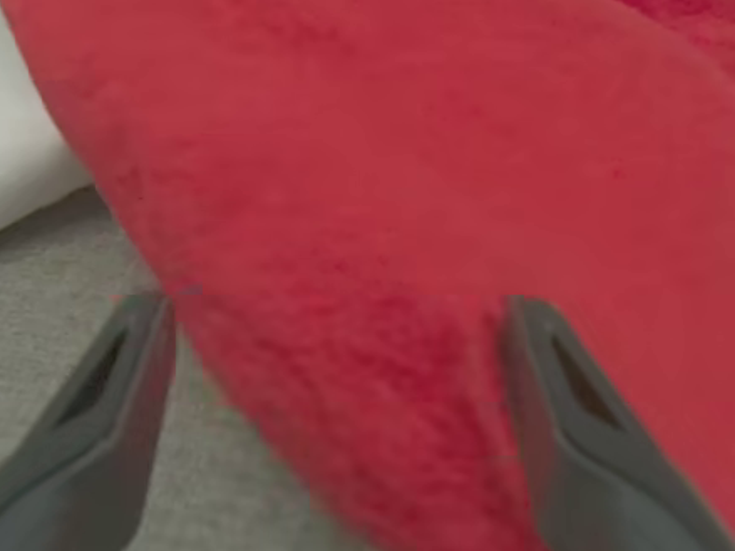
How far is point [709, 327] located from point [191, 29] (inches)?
Approximately 4.2 inches
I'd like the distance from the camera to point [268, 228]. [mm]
Approximately 134 millimeters
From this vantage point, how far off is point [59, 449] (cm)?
Approximately 8.2 centimeters
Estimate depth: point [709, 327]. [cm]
Approximately 14.0 centimeters
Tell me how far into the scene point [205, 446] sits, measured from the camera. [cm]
Approximately 15.0 centimeters
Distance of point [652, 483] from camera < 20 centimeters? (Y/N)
Y
